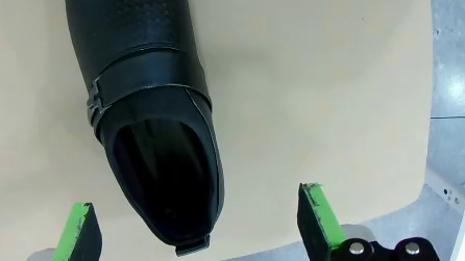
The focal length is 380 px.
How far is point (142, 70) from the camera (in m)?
0.213
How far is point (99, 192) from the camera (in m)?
0.330
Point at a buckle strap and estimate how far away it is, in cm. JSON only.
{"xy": [149, 69], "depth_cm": 21.3}
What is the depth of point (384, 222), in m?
1.465
